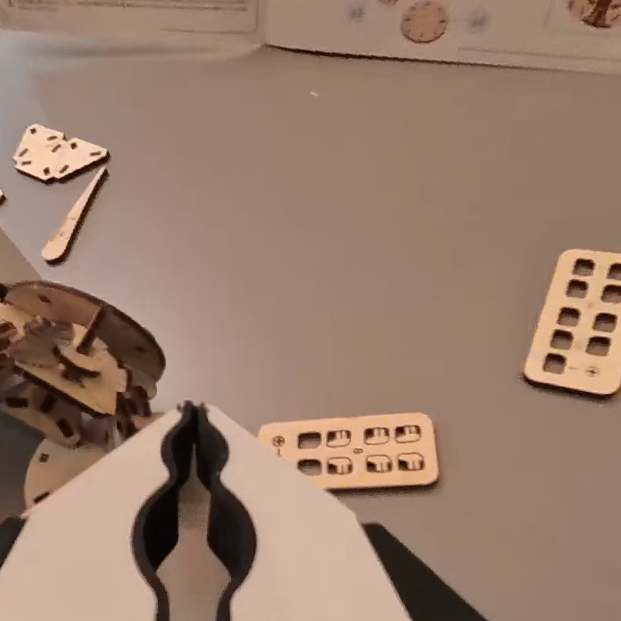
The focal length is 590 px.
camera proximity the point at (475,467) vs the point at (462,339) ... The point at (475,467).
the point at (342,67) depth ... 32.1 centimetres.
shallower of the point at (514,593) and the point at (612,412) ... The point at (514,593).
